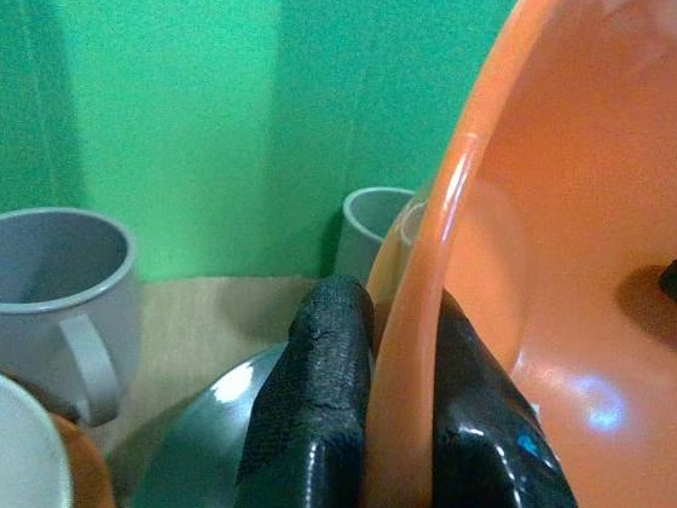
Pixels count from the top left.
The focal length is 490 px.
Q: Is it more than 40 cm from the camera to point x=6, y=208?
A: No.
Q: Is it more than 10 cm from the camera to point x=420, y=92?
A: Yes.
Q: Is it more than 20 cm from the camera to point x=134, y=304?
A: Yes.
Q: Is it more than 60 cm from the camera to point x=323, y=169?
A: No.
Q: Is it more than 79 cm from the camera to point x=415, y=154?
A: No.
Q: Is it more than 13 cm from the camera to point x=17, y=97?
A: Yes.
